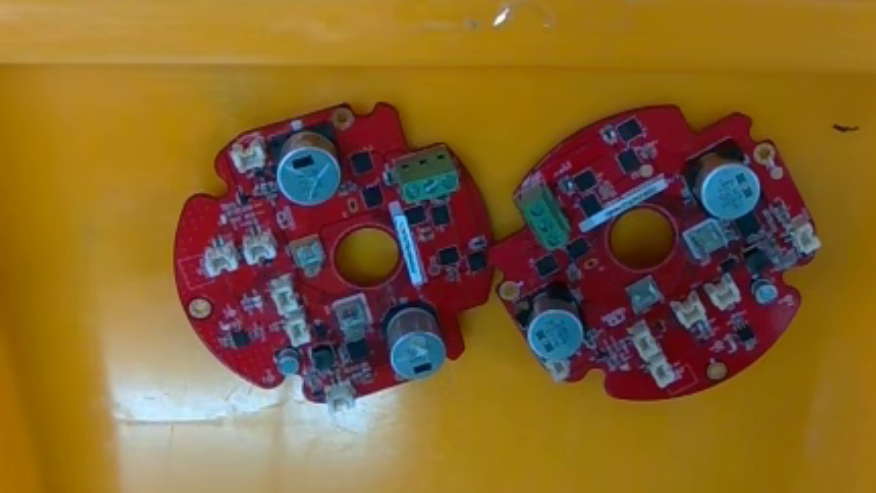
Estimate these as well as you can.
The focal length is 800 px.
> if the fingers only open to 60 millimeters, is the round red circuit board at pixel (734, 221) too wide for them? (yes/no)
Yes
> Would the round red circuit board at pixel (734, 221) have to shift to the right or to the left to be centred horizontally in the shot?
Left
